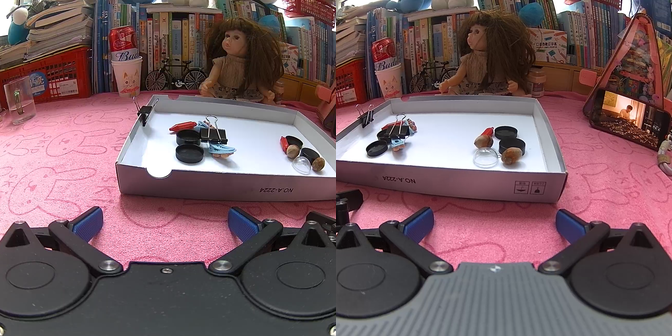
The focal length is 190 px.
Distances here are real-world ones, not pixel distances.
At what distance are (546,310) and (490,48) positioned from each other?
0.433 meters

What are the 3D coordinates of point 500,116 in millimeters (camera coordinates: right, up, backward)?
(-5, 90, -336)

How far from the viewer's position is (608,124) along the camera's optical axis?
1.039 feet

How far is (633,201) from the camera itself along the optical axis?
177 mm

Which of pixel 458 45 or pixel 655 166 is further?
pixel 458 45

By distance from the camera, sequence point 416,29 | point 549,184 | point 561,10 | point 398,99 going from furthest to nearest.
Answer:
point 561,10 > point 416,29 > point 398,99 > point 549,184

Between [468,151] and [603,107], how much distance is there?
0.860ft

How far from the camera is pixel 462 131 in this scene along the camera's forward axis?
28.6 centimetres

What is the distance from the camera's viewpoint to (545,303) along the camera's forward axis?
41 mm

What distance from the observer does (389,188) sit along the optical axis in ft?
0.561

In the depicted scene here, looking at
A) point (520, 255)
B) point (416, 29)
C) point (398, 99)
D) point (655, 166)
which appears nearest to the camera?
point (520, 255)

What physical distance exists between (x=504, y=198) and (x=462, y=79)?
0.372 meters

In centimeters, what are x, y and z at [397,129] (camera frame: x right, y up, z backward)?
(-14.8, 5.3, -23.6)

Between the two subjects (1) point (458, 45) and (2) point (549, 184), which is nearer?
(2) point (549, 184)

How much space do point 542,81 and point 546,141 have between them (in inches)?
10.96

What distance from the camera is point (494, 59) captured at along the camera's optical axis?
367mm

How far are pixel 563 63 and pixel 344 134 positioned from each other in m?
0.541

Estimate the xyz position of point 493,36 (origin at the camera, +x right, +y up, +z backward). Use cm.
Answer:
(-1.9, 27.1, -33.1)

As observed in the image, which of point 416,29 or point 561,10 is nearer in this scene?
point 416,29

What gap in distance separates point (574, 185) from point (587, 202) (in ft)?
0.087

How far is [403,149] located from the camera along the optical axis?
23.6cm

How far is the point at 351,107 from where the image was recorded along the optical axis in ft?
1.428

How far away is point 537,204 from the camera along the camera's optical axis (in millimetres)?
176
